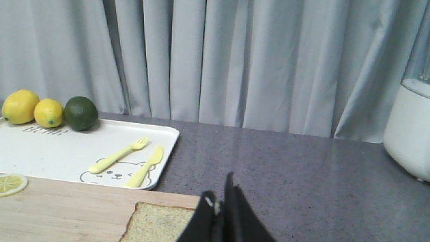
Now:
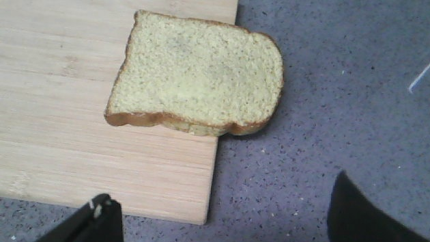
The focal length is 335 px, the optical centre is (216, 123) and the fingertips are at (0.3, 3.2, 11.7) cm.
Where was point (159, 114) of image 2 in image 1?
out of view
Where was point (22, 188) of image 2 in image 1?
out of view
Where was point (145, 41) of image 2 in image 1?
[142, 220]
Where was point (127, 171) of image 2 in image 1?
out of view
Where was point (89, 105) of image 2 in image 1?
out of view
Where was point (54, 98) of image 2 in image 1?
out of view
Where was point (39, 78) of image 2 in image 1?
out of view
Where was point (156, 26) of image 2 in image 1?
[151, 211]
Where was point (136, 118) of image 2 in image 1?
out of view
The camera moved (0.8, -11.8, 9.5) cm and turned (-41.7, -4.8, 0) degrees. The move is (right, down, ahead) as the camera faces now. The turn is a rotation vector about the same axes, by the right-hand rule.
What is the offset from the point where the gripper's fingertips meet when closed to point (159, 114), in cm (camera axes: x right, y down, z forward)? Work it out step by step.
In image 1: out of view, so can't triangulate
Depth by eye ~ 27.1 cm
Right of the camera = (x - centre x) * depth / focal length = (159 - 216) * 27.1 / 335 = -4.6 cm
Down from the camera = (y - centre y) * depth / focal length = (114 - 123) * 27.1 / 335 = -0.7 cm
From the fingertips = (right, down, depth) - fingertips = (-4.6, -0.7, 27.1) - (0.3, 3.2, 11.7) = (-4.9, -3.9, 15.4) cm
Between the fingers? no
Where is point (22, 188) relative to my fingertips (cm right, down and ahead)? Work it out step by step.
In image 1: out of view, so can't triangulate
Depth by eye ~ 25.7 cm
Right of the camera ~ -14.7 cm
Down from the camera ~ 4.9 cm
From the fingertips = (right, down, depth) - fingertips = (-14.7, 4.9, 25.7) - (0.3, 3.2, 11.7) = (-15.0, 1.7, 14.0) cm
Between the fingers? no
